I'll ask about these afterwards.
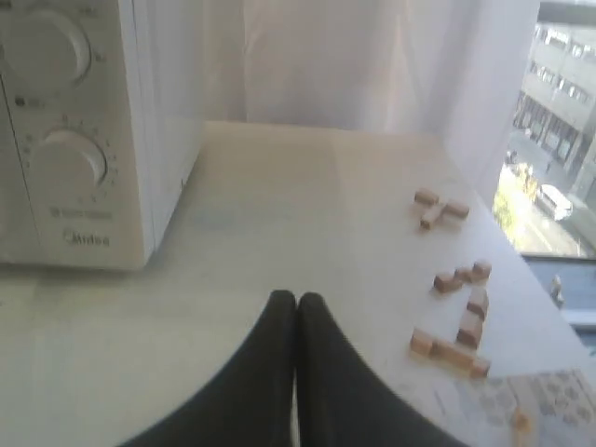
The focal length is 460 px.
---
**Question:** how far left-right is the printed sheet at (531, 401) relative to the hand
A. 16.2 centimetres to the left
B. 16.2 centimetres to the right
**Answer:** B

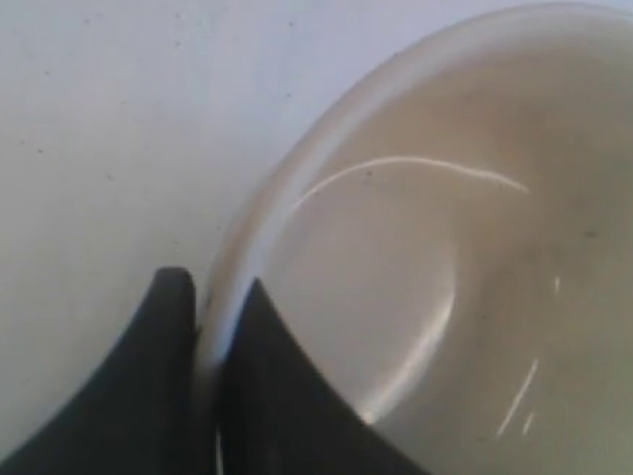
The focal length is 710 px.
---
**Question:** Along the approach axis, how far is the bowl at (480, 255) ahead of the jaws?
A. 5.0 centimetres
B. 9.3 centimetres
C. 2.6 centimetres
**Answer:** A

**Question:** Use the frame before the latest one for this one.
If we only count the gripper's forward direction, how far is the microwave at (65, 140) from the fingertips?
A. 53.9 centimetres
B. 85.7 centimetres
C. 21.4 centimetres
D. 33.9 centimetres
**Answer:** C

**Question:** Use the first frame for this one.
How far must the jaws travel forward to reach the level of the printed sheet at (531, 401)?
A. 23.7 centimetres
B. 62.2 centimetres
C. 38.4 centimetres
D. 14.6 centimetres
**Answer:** D

